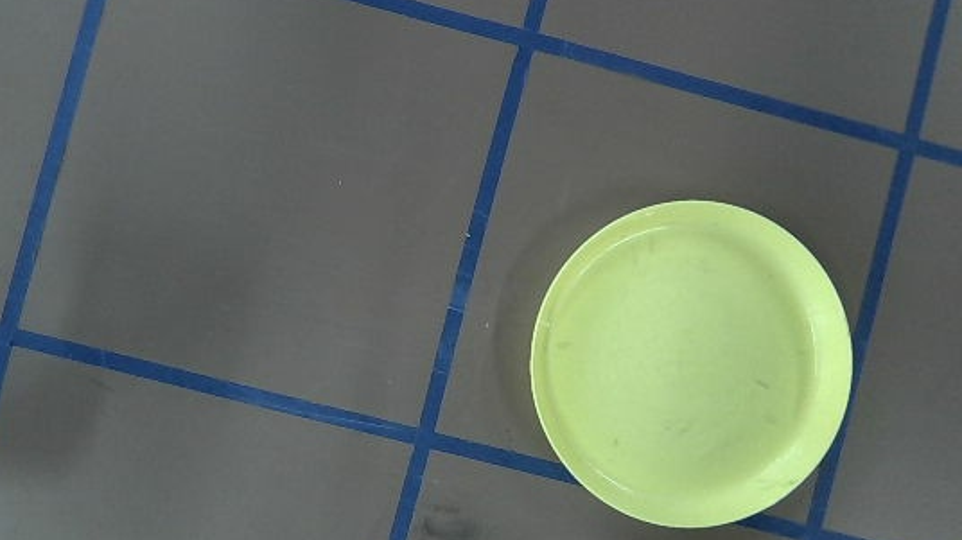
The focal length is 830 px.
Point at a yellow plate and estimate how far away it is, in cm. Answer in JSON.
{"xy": [693, 361], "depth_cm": 48.0}
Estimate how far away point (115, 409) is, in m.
0.469
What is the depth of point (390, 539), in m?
0.477
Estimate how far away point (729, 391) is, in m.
0.481
